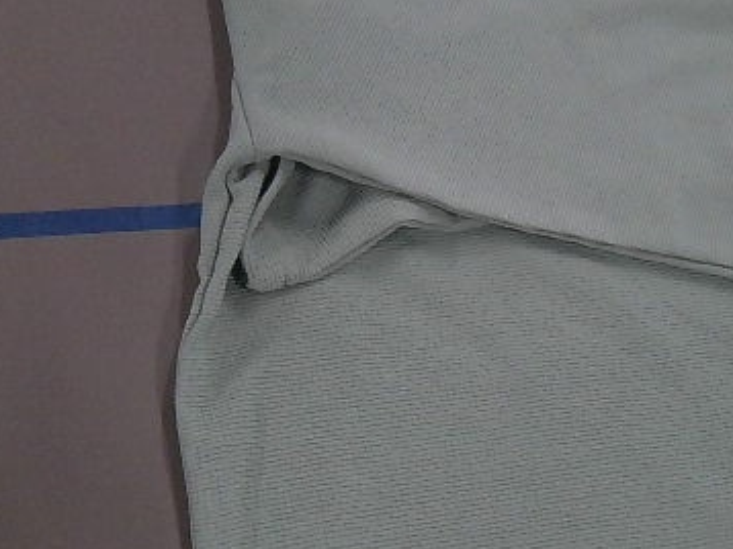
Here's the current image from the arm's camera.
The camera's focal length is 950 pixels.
1. From the camera's point of view, which is nearer: point (449, 504) or point (506, 68)? Reply in plain English.
When point (449, 504) and point (506, 68) are compared by distance to the camera, the closer is point (449, 504).
2. From where this photo was taken, how far away is point (140, 156)? I need it in centimeters. Reply in plain English.
Point (140, 156) sits 38.3 cm from the camera.
3. How far back from the lens is point (25, 298)? I need it in centimeters. Reply in plain English.
Relative to the camera, point (25, 298) sits at a depth of 35.9 cm.
4. What's the camera's distance to point (31, 490)? I need it in centimeters. Reply in plain English.
From the lens, point (31, 490) is about 33.6 cm away.
5. Quick one: depth of point (302, 265)? I need it in centimeters. Reply in plain English.
The z-distance from the camera to point (302, 265) is 36.8 cm.
6. Tell me the distance between the camera and point (207, 99). I need it in centimeters. Reply in plain English.
Measured from the camera, point (207, 99) is 39.4 cm away.
